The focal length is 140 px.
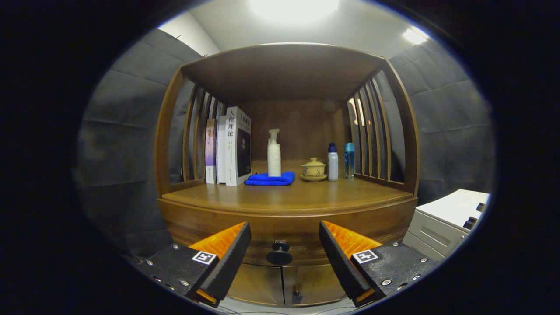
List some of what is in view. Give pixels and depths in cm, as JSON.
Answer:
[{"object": "blue cloth", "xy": [270, 179], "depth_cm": 40.6}, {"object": "drawer", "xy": [284, 228], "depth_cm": 19.6}, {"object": "wooden cabinet", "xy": [166, 144], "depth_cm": 24.0}, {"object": "white pump bottle", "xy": [274, 154], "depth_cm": 45.1}, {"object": "lidded cup", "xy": [313, 168], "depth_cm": 43.7}]

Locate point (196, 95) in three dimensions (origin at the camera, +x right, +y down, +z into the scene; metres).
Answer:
(-0.265, -0.236, 0.326)

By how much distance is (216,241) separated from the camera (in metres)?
0.098

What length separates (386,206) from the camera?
194 millimetres

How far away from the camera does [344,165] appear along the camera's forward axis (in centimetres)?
54.8

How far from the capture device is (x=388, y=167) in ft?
0.973

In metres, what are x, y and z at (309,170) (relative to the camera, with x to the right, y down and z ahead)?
(0.080, 0.025, 0.441)

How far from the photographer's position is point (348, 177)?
0.465 meters

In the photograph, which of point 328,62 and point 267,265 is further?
point 328,62

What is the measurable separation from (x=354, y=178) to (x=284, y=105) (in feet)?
1.405

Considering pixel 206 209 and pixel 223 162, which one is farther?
pixel 223 162

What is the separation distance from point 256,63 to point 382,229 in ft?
1.690

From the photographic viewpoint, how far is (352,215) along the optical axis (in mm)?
195

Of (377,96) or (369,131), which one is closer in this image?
(377,96)

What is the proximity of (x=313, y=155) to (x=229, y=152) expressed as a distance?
321mm

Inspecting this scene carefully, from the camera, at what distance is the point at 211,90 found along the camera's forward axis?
393 millimetres

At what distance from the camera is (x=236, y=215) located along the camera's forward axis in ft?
0.662

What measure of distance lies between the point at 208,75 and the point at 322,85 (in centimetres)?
36.2
